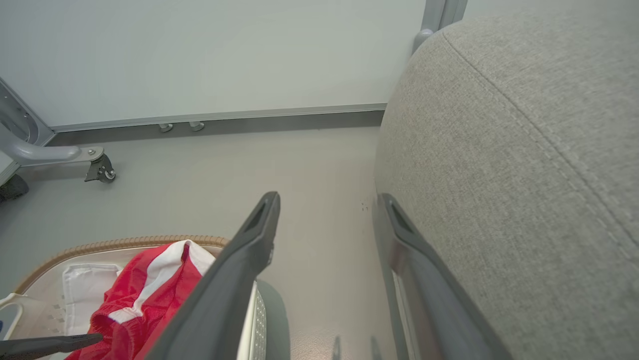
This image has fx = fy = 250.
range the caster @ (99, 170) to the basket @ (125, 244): 0.42 metres
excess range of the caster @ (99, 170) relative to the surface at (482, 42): 0.40 metres
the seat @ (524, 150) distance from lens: 0.14 metres
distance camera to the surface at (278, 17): 0.48 metres
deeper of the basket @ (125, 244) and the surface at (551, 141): the basket @ (125, 244)
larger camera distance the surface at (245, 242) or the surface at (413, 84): the surface at (413, 84)
